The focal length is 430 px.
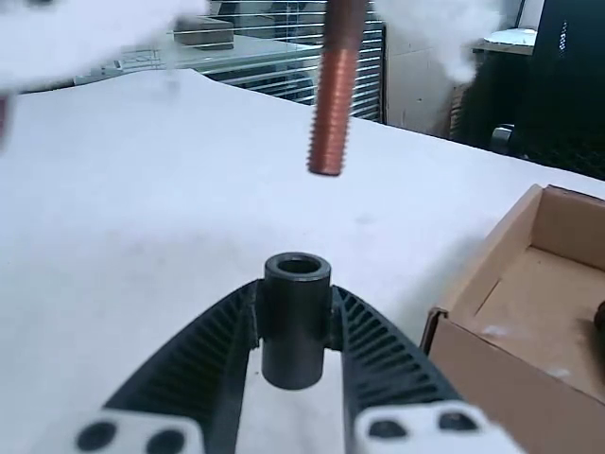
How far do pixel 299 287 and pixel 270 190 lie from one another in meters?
0.213

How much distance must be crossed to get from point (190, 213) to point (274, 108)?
0.876ft

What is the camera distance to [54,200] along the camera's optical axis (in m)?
0.295

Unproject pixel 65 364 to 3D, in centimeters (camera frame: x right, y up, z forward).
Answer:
(-10.2, -5.7, 17.8)

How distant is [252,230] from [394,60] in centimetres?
91.5

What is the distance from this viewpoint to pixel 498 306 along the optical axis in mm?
216

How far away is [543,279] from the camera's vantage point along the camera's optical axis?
23.7 centimetres

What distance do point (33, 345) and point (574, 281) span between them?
10.67 inches

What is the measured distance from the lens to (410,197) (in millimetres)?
327

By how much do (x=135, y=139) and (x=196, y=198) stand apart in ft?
0.459

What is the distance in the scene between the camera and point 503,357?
0.147 metres

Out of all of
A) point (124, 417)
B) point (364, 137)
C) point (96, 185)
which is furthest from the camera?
point (364, 137)

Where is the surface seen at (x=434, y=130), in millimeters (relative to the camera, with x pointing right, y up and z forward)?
(388, 307, 1346)

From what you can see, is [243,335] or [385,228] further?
[385,228]

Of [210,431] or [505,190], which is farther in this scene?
[505,190]

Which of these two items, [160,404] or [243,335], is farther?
[243,335]

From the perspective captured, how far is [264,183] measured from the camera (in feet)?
1.101

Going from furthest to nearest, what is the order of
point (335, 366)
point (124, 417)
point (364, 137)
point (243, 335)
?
point (364, 137), point (335, 366), point (243, 335), point (124, 417)

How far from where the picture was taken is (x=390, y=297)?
224mm

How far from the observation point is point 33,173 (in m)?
0.331

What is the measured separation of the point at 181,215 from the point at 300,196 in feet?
0.285

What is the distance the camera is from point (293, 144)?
0.414m

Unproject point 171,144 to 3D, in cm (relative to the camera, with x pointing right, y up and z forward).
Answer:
(-13.0, 7.8, 39.8)
